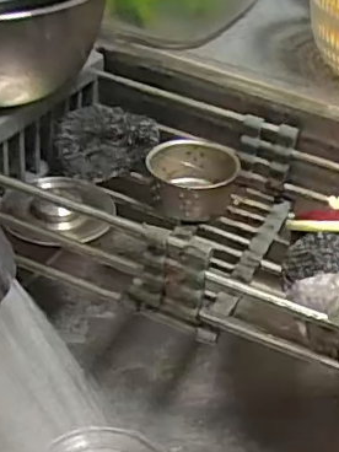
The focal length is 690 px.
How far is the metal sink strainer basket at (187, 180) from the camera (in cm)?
56.3
